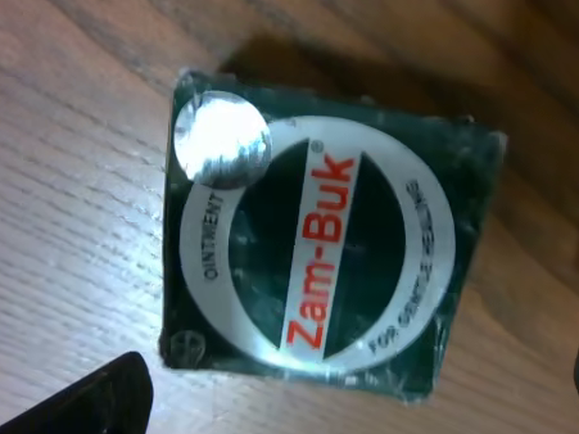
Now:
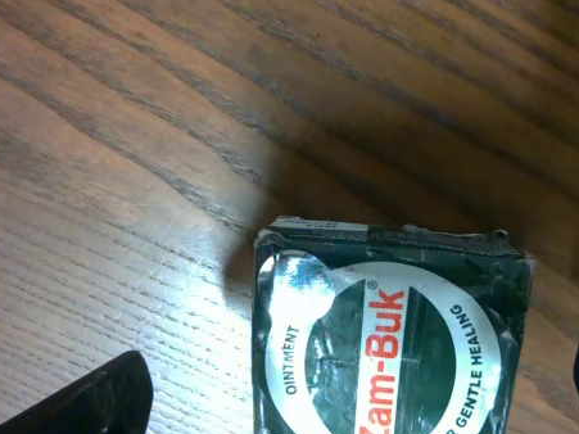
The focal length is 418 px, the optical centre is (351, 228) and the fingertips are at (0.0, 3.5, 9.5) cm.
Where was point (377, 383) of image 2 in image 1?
[313, 271]
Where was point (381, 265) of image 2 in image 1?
[330, 121]
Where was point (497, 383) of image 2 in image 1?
[447, 277]
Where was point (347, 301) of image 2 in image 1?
[285, 164]
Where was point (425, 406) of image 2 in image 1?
[366, 301]
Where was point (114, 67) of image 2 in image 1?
out of view
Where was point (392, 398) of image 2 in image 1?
[329, 290]
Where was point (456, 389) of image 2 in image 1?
[402, 282]
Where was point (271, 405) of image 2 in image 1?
[185, 291]
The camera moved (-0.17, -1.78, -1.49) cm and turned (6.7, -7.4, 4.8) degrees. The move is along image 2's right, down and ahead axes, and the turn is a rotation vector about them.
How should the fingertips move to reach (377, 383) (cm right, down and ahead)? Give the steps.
Same point in image 1: (313, 271)
Lens distortion: small
With the camera's turn undone = (313, 271) rotated by (-6.7, 7.4, -4.8) degrees = (373, 322)
Disparity in y = 322 - 383 = -61 px
Pixels from centre = 322 - 228 = 94 px
Depth = (focal length * move down - pixels from centre * move ahead) / disparity = (418 * (-1.78) - 94 * (-1.49)) / (-61) = (-744.04 - (-140.06)) / (-61) = -603.98 / (-61) = 9.9 cm
Right of the camera = (x - centre x) * depth / focal length = (377 - 351) * 9.9 / 418 = 0.6 cm
Down from the camera = (y - centre y) * depth / focal length = (383 - 228) * 9.9 / 418 = 3.7 cm
Offset = (right, down, depth) - fingertips = (0.6, 3.7, 9.9) - (0.0, 3.5, 9.5) = (0.6, 0.2, 0.4) cm
If I closed now, would that point be between the fingertips? yes
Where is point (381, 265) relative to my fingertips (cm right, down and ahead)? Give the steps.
Same point in image 1: (330, 121)
Lens distortion: small
With the camera's turn undone = (330, 121) rotated by (-6.7, 7.4, -4.8) degrees = (377, 172)
Disparity in y = 172 - 265 = -93 px
Pixels from centre = 172 - 228 = -56 px
Depth = (focal length * move down - pixels from centre * move ahead) / disparity = (418 * (-1.78) - (-56) * (-1.49)) / (-93) = (-744.04 - 83.44) / (-93) = -827.48 / (-93) = 8.9 cm
Right of the camera = (x - centre x) * depth / focal length = (381 - 351) * 8.9 / 418 = 0.6 cm
Down from the camera = (y - centre y) * depth / focal length = (265 - 228) * 8.9 / 418 = 0.8 cm
Offset = (right, down, depth) - fingertips = (0.6, 0.8, 8.9) - (0.0, 3.5, 9.5) = (0.6, -2.7, -0.6) cm
If I closed now, would that point be between the fingertips? no
